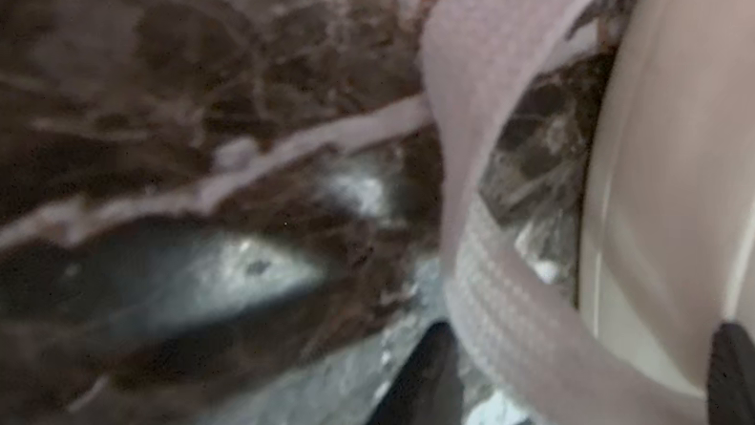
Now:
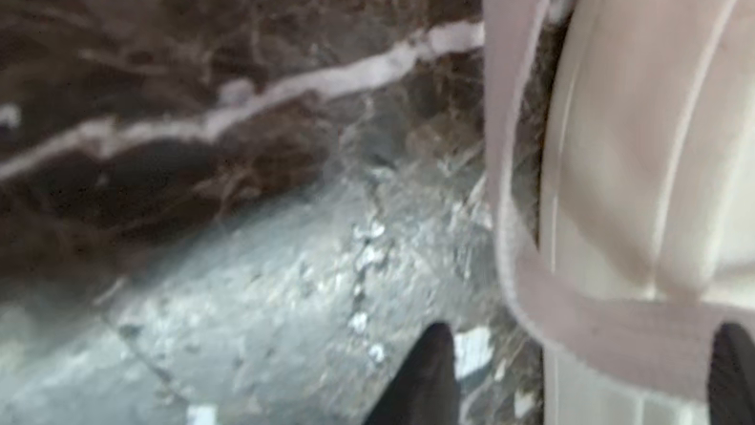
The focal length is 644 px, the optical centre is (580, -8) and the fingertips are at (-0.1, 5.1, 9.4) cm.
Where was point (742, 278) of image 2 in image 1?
out of view
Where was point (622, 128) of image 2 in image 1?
[682, 195]
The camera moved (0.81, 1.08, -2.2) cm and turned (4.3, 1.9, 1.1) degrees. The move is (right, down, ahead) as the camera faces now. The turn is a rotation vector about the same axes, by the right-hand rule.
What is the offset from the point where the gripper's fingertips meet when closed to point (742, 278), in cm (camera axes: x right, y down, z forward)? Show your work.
In image 1: out of view, so can't triangulate
Depth by eye ≈ 11.6 cm
Right of the camera ≈ 2.9 cm
Down from the camera ≈ 4.8 cm
Offset = (right, down, depth) - fingertips = (2.9, 4.8, 11.6) - (-0.1, 5.1, 9.4) = (3.0, -0.3, 2.2) cm
Between the fingers? no
